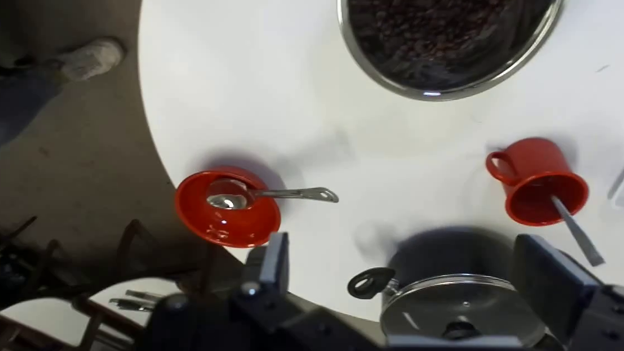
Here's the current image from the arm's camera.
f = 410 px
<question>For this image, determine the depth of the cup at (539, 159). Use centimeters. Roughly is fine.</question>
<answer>48 cm</answer>
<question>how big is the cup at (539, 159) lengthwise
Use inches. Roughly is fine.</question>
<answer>5 in</answer>
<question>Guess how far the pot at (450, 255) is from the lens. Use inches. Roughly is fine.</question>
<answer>23 in</answer>
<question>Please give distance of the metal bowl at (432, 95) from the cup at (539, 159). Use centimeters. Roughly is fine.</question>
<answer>15 cm</answer>
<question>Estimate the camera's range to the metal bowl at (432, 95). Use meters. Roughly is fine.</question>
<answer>0.44 m</answer>
